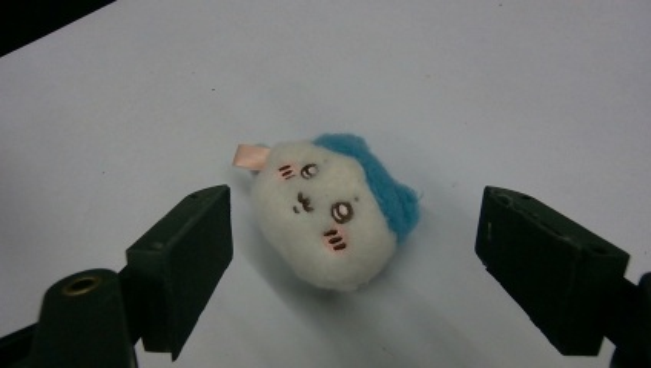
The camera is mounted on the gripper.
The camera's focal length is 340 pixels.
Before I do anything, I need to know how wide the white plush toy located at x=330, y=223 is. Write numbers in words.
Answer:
sixty-four millimetres
